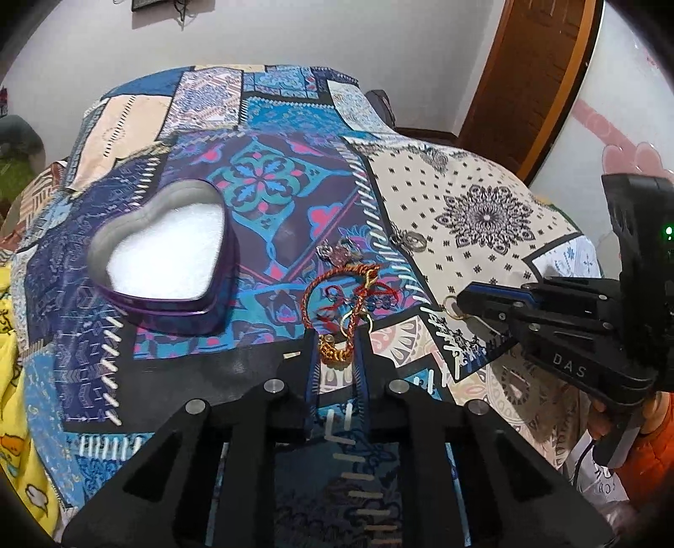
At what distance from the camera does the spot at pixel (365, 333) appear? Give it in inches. Around 4.5 inches.
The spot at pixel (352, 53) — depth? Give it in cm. I'd estimate 108.2 centimeters.
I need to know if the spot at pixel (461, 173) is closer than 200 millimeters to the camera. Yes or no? No
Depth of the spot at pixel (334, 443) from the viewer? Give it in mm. It's about 99 millimeters away.
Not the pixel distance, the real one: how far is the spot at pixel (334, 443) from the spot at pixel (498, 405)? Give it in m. That's roughly 0.103 meters.
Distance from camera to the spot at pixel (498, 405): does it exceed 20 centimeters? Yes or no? No
